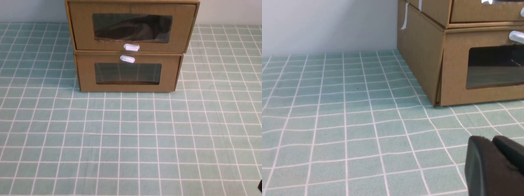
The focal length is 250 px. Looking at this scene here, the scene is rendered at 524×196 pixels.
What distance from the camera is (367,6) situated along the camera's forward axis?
619 millimetres

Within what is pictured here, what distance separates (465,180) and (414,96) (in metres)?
0.20

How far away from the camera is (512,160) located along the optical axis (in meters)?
0.09

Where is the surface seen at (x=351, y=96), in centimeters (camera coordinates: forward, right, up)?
(47.1, -7.6, 0.4)

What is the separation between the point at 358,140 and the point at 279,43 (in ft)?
1.32

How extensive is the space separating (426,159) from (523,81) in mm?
249

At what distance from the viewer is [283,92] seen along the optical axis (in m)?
0.48

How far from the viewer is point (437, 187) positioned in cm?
29.2

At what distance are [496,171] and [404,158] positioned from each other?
252mm

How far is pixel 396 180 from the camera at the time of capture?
300 mm

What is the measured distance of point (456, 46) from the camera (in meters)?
0.38

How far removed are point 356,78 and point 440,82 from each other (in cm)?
19.7

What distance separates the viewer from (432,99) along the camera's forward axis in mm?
442

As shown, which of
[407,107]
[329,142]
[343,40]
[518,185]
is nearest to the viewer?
[518,185]

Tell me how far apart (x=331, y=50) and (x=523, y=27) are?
449 millimetres

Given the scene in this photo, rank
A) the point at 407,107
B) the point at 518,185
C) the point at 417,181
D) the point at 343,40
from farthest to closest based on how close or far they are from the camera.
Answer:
1. the point at 343,40
2. the point at 407,107
3. the point at 417,181
4. the point at 518,185

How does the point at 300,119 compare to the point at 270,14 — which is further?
the point at 270,14

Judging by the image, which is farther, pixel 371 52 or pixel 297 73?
pixel 371 52

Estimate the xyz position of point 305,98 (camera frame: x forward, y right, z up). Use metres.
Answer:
(0.461, -0.158, 0.000)

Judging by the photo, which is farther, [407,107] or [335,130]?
[407,107]

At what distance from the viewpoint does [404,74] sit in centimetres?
55.3

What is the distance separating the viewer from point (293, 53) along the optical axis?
25.41 inches

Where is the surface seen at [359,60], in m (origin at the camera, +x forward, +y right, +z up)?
(0.620, -0.082, 0.092)
